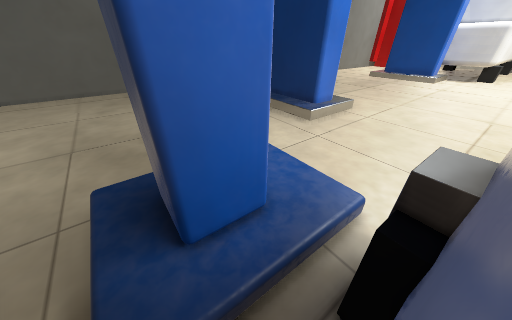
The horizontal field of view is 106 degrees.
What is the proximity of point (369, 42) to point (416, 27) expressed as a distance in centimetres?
190.1

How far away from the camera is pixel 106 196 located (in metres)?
0.591

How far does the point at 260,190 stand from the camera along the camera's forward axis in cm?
50.3

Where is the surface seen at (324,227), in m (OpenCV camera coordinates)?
(0.176, 0.174, 0.498)

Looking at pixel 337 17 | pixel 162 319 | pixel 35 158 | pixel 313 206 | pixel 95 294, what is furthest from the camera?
pixel 337 17

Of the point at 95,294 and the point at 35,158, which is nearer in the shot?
the point at 95,294

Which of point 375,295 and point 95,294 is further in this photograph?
point 95,294

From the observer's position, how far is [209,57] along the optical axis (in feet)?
0.958

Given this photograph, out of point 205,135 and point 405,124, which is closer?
point 205,135

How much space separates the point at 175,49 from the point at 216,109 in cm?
10.4

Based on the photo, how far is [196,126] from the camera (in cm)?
32.5

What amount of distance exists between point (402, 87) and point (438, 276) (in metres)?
3.161

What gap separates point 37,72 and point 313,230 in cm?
266.1

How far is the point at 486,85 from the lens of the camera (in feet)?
8.834

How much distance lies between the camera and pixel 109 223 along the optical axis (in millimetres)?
503

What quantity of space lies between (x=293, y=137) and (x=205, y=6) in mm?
953

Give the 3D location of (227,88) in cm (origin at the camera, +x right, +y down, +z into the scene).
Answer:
(-4.9, -12.2, 33.0)

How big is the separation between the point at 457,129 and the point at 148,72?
1.805 metres

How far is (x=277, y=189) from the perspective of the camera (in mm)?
623

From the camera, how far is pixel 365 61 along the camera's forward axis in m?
4.804

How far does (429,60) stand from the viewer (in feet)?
9.423

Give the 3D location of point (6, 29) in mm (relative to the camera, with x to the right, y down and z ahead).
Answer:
(-2019, -1056, 1567)

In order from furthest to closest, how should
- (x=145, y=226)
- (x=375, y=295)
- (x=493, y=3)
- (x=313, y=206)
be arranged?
(x=493, y=3) → (x=313, y=206) → (x=145, y=226) → (x=375, y=295)
